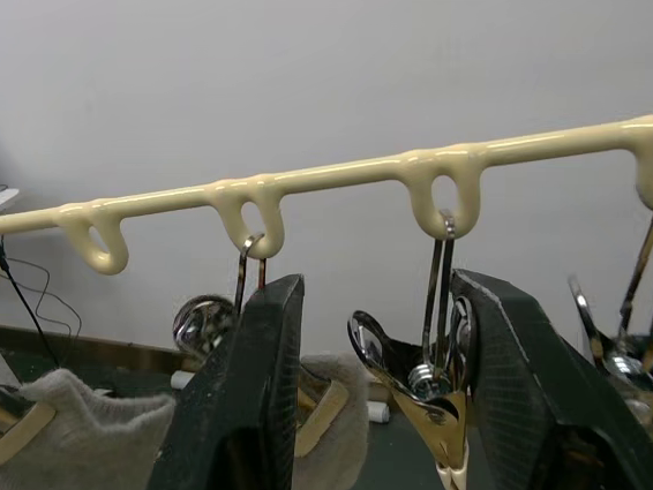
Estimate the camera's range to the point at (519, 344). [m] 0.069 metres
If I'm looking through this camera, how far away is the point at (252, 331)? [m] 0.075 metres
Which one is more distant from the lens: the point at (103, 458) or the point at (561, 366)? the point at (103, 458)
